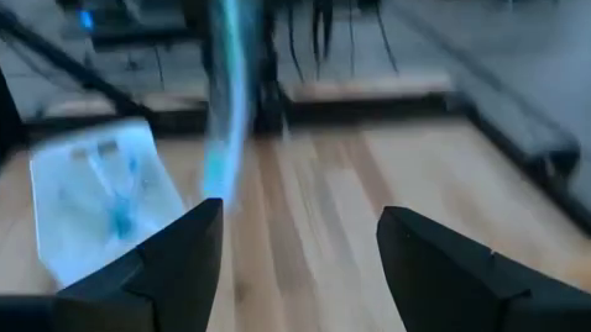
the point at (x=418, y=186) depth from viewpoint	21.5 inches
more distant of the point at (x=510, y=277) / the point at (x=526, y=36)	the point at (x=526, y=36)
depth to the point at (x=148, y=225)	16.8 inches
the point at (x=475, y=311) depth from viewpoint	2.7 inches
